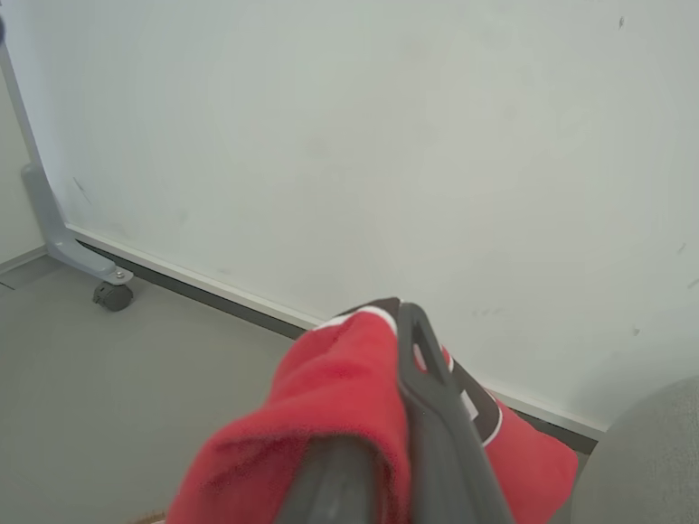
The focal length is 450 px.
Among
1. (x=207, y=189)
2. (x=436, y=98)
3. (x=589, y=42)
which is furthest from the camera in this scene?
(x=207, y=189)

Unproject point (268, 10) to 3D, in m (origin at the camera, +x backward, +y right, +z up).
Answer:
(-0.598, -0.101, 0.319)

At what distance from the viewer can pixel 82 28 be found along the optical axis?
765 mm

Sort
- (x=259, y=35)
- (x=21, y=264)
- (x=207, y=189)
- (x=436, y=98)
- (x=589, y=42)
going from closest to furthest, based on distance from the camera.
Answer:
1. (x=589, y=42)
2. (x=436, y=98)
3. (x=259, y=35)
4. (x=207, y=189)
5. (x=21, y=264)

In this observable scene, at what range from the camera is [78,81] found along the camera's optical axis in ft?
2.707

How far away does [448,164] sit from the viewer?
56.2 cm

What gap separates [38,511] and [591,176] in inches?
32.38

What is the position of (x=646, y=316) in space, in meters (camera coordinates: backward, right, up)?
(-0.508, 0.383, -0.068)

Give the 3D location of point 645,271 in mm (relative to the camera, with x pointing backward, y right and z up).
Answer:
(-490, 363, -9)

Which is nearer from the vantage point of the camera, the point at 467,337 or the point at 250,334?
the point at 467,337

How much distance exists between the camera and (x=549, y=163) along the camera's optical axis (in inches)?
19.62

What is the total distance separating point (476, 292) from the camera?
2.030 ft

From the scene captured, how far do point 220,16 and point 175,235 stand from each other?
40.6cm

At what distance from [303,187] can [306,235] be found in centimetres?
8.0

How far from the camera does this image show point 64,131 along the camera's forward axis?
2.952ft

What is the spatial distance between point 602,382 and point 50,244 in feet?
3.417

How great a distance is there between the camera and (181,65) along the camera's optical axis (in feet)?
2.308

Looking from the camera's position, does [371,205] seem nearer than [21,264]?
Yes

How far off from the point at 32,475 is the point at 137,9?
682 mm

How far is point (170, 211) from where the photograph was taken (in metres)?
0.861

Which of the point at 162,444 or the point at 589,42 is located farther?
the point at 162,444

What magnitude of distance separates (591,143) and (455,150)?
0.526ft

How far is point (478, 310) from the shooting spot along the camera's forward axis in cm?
63.0
